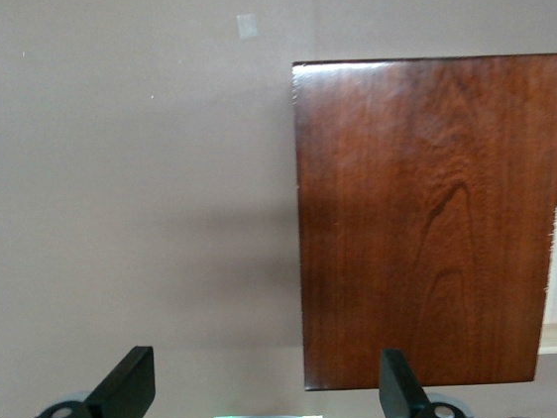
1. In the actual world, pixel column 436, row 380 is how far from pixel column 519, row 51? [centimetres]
46.1
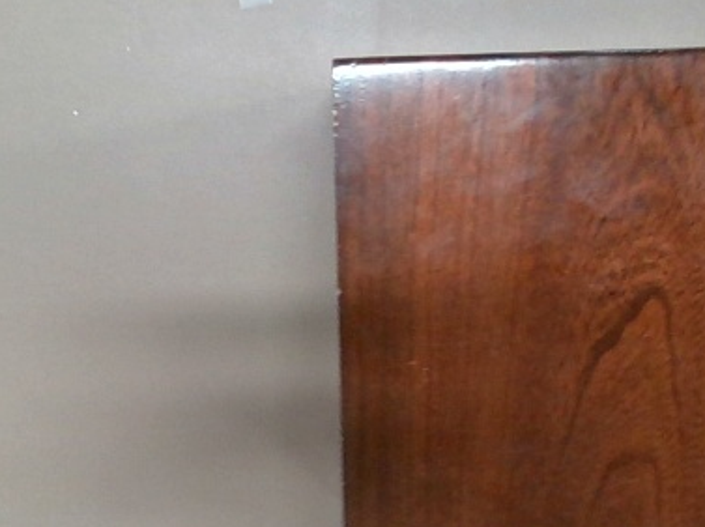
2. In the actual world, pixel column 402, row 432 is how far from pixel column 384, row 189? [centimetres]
12.7
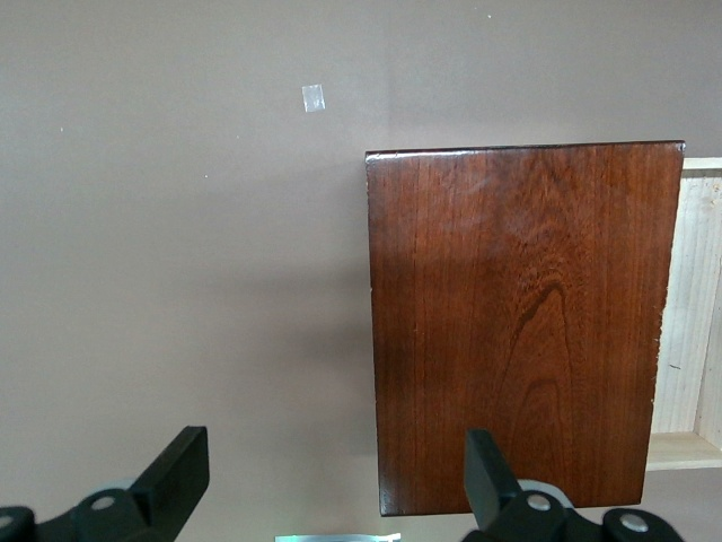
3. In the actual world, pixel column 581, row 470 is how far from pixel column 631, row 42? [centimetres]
49.6
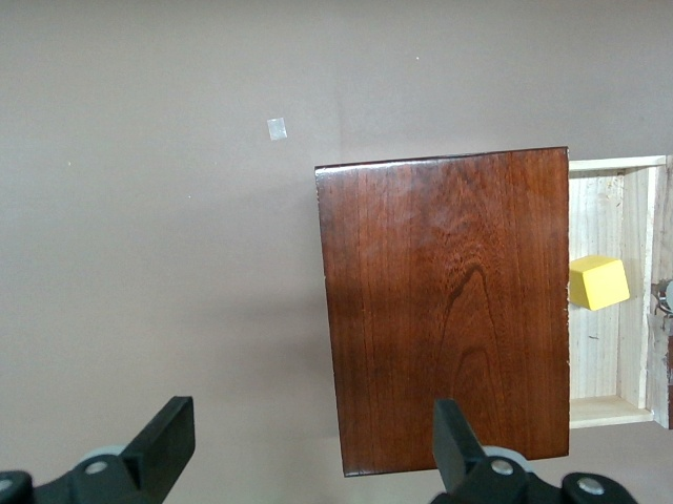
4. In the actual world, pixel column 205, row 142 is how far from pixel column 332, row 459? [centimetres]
55.4
